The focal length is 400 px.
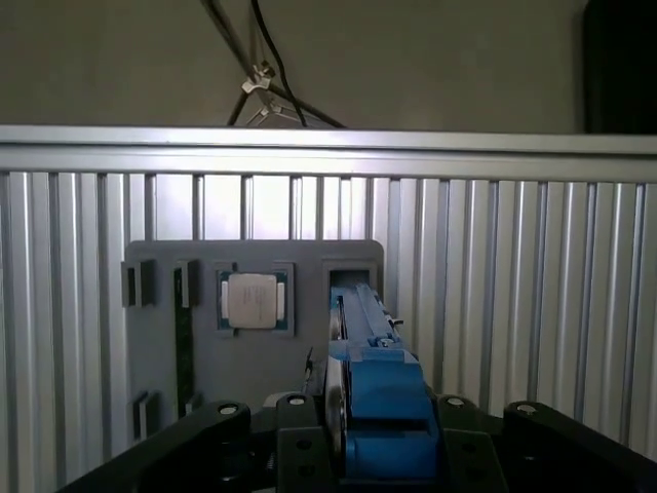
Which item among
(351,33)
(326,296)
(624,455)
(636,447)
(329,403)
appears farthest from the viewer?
(351,33)

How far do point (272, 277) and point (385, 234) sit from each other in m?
0.097

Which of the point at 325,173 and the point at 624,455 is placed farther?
the point at 325,173

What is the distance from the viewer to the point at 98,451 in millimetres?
338

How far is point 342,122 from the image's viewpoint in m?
1.076

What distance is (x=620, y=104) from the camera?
1009 millimetres

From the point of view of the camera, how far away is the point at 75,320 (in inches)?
13.06

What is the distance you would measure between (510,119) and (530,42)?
0.709ft

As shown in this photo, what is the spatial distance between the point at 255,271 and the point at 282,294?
0.029m

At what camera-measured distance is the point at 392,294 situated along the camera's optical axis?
32.9 centimetres

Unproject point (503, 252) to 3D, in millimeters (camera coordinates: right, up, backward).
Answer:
(141, -3, -327)

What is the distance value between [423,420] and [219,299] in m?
0.237

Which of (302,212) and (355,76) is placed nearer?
(302,212)

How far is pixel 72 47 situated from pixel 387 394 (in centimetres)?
135.9

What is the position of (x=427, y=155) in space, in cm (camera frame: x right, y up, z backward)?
(7.8, 7.5, -32.4)

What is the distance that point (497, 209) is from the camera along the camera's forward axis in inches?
12.85

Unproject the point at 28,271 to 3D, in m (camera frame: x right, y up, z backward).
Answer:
(-0.250, -0.019, -0.329)

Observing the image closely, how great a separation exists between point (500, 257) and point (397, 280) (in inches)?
3.39

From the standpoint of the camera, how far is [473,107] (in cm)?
108.1

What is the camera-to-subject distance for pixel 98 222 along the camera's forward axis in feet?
1.071

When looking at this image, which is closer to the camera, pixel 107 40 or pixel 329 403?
pixel 329 403

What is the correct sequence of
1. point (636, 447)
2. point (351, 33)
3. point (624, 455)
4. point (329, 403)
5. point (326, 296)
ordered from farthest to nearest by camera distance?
point (351, 33), point (636, 447), point (326, 296), point (329, 403), point (624, 455)

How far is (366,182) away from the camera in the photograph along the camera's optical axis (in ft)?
1.063
